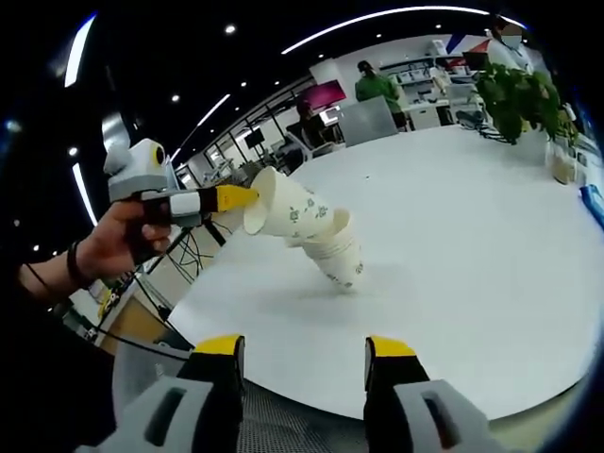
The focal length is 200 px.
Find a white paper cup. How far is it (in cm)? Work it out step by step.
Pixel: (288, 211)
Edges: (272, 235), (302, 186)
Size in pixels = √((302 − 272)² + (235 − 186)²) = 57 px
Real size ≈ 5.7 cm
Depth = focal length × real size / size in pixels = 200 × 5.7 / 57 = 20.0 cm
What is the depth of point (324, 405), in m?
0.161
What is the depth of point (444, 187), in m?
0.363
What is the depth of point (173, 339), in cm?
62.4
